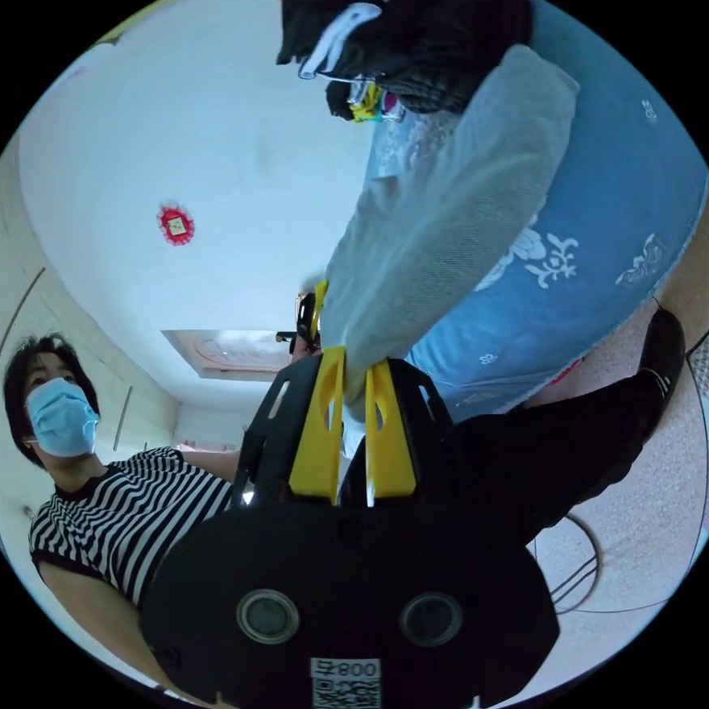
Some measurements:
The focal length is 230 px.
> What's the camera depth reading for point (433, 340)? Reply in plain English.
The image puts point (433, 340) at a depth of 0.29 m.
> From the camera's point of view, which is nearer: point (421, 350) or point (250, 271)? Reply in plain English.
Of the two, point (421, 350) and point (250, 271), the one nearest the camera is point (421, 350).
> How far from the camera would you say point (230, 428) is? Reply in plain English.
Point (230, 428) sits 3.09 m from the camera.
> What's the depth of point (236, 411) in this frame? Reply in plain English.
The distance between the lens and point (236, 411) is 3.22 m.
> Work out how far point (228, 406) is from the camera's viewpoint. Reply in plain English.
Point (228, 406) is at a depth of 3.24 m.
